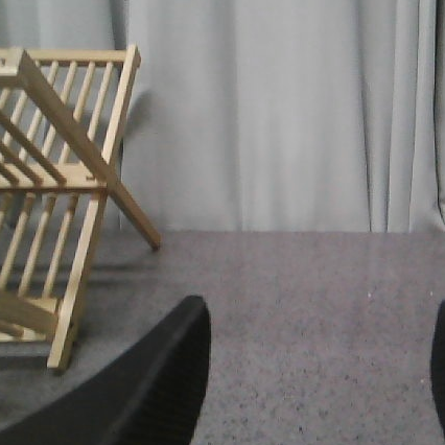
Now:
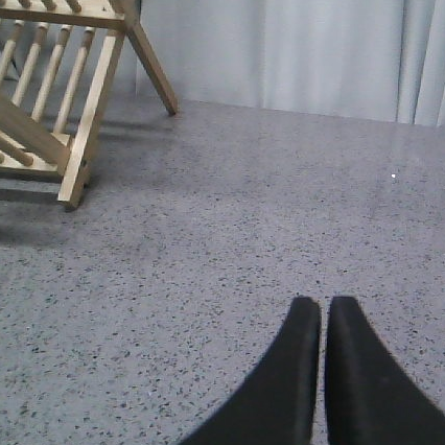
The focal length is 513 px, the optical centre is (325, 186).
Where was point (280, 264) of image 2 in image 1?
[263, 412]
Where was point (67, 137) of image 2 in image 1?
[54, 302]
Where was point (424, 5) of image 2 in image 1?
[382, 127]
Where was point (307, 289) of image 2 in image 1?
[290, 439]
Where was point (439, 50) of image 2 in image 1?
[401, 165]
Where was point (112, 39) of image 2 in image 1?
[95, 203]
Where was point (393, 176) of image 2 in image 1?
[369, 295]
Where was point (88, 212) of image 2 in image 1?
[77, 373]
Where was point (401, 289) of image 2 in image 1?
[381, 427]
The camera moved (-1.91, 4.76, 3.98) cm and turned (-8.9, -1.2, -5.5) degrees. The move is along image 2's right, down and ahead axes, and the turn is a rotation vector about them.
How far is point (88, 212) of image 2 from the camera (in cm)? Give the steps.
Match in image 1: (77, 373)
Lens distortion: small
With the camera's turn undone = (77, 373) rotated by (8.9, 1.2, 5.5) degrees = (87, 263)
Parallax in y = 263 − 212 = 51 px
Pixels from centre = 263 − 186 = 77 px
Depth = (focal length × move down − pixels from centre × move ahead) / parallax = (513 × 4.76 − 77 × 3.98) / 51 = (2441.88 − 306.46) / 51 = 2135.42 / 51 = 41.9 cm
